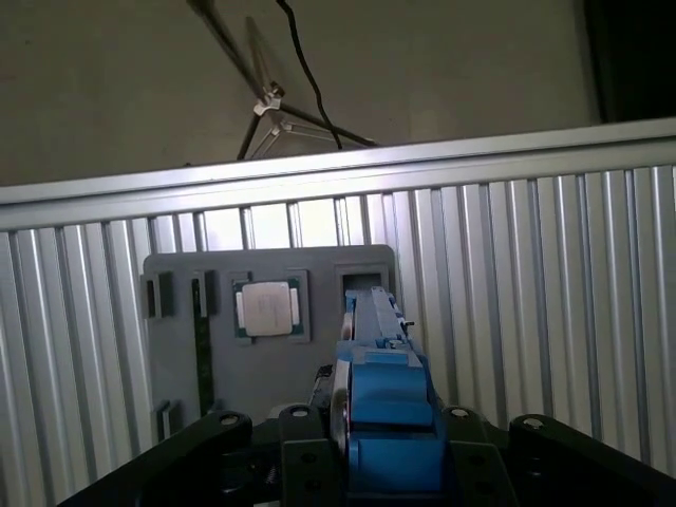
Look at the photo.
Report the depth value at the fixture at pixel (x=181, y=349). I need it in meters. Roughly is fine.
0.34 meters or so.
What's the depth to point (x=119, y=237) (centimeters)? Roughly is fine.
Its depth is about 35 centimeters.
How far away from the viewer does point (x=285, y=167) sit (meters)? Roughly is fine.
It's 0.34 meters away.
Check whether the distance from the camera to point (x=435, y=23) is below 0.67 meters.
no
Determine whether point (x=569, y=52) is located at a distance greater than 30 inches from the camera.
yes
